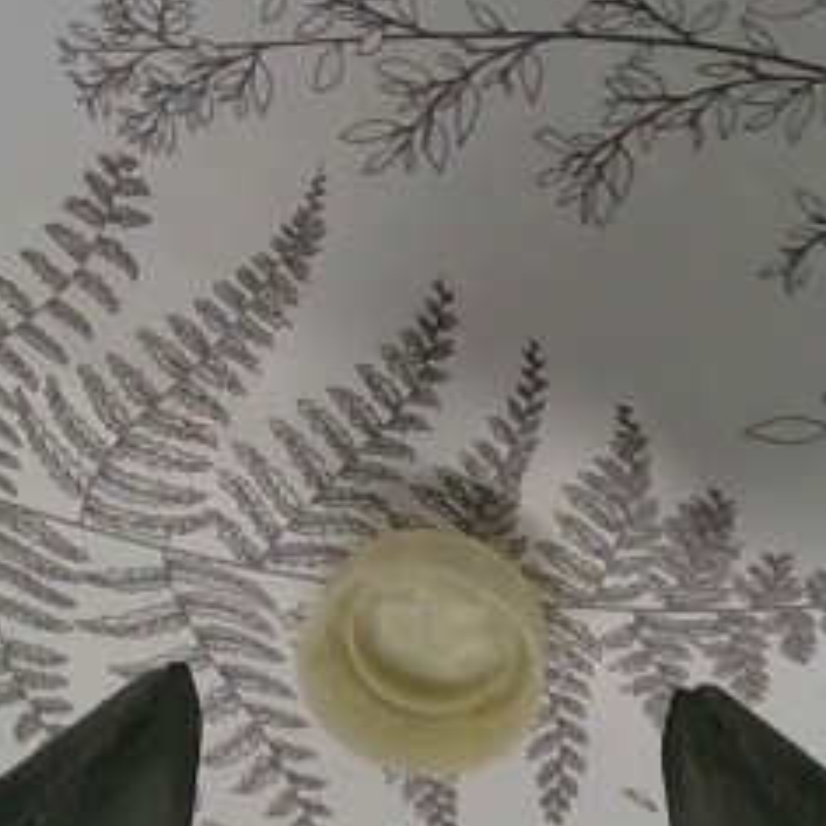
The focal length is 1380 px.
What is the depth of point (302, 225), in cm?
15.6
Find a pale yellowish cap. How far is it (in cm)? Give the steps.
Position in the image: (425, 635)
Edge pixels: (320, 598), (536, 706)
Apparent size = sqrt((536 - 320)**2 + (706 - 598)**2) = 241 px
True size ~ 3.1 cm
Distance = focal length * true size / apparent size = 1380 * 3.1 / 241 = 17.8 cm
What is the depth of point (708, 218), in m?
0.148
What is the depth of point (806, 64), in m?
0.140
